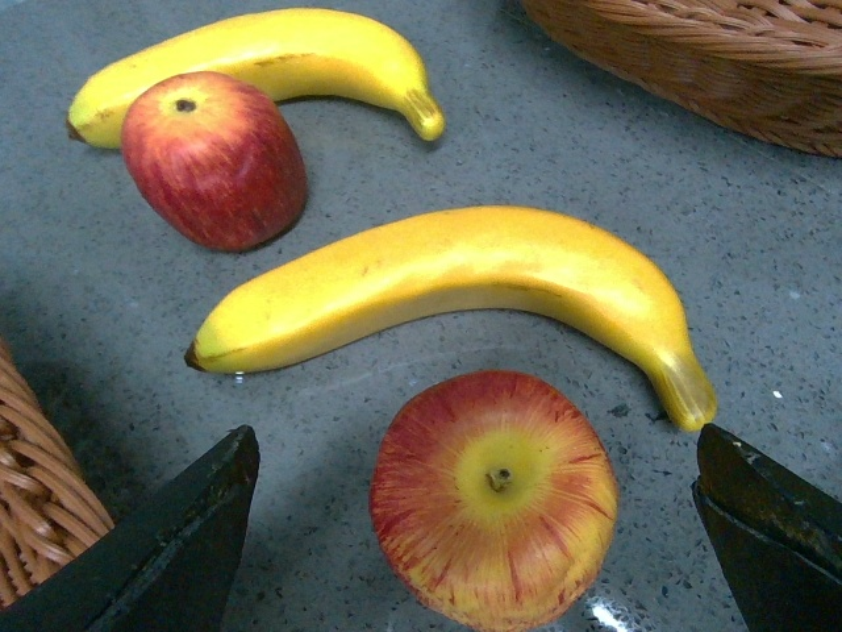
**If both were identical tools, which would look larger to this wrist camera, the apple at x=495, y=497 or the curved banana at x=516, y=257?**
the apple

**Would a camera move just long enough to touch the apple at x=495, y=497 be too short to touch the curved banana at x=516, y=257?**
yes

